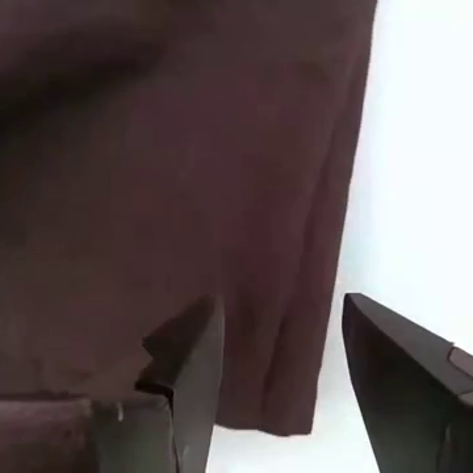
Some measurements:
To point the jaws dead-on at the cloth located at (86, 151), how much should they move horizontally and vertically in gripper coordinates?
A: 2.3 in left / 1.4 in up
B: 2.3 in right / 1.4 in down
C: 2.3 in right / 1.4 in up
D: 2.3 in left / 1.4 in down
A: 2.3 in left / 1.4 in up
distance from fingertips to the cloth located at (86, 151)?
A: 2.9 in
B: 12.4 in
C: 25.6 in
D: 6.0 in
A: 2.9 in
